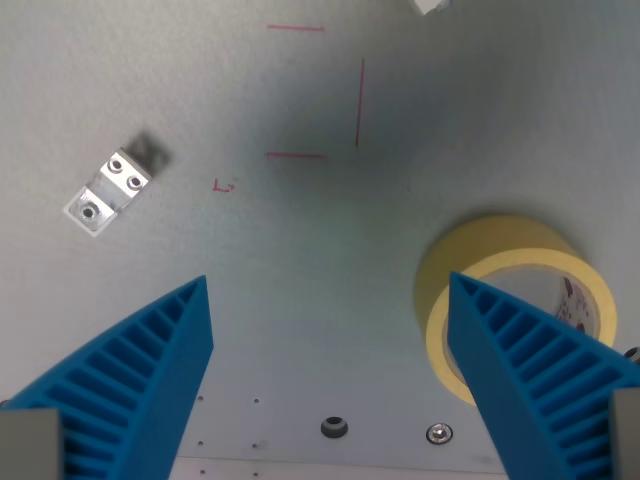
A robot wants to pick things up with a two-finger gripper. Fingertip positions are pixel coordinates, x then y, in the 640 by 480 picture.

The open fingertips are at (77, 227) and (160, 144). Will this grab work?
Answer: Yes

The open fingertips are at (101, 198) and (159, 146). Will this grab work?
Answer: No

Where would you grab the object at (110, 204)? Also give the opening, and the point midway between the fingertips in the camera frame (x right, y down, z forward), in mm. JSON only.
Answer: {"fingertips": [[83, 156], [148, 213]], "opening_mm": 44, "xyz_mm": [-110, -37, 327]}

